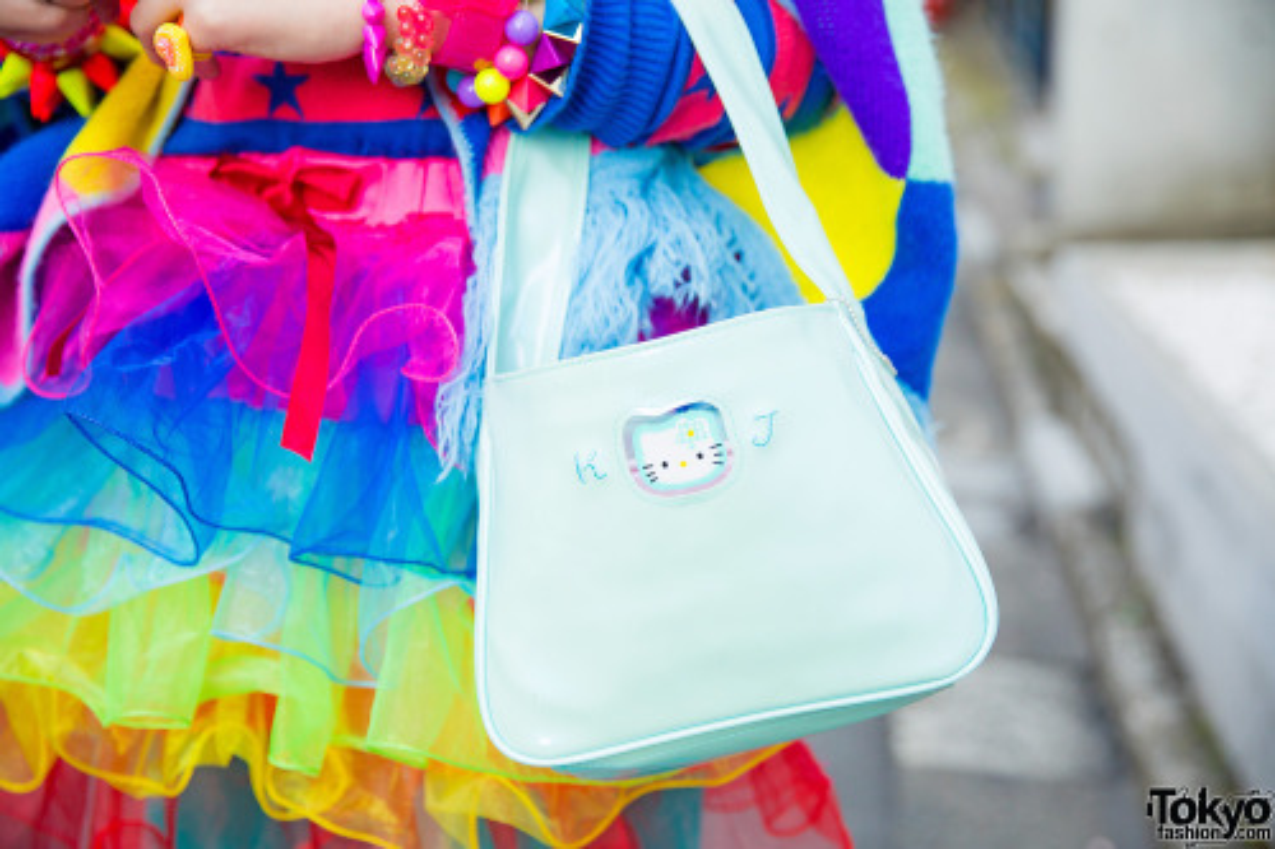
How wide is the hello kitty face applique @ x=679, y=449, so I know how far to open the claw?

Approximately 53 millimeters.

